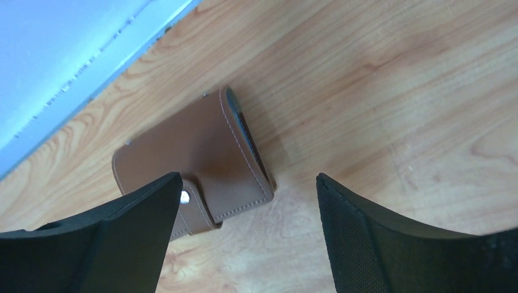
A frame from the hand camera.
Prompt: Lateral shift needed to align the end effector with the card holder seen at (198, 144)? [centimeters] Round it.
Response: 3 centimeters to the left

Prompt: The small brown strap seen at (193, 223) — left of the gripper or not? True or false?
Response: true

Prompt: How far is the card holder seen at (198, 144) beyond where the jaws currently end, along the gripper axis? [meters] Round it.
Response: about 0.02 meters

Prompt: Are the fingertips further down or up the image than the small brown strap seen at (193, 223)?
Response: up

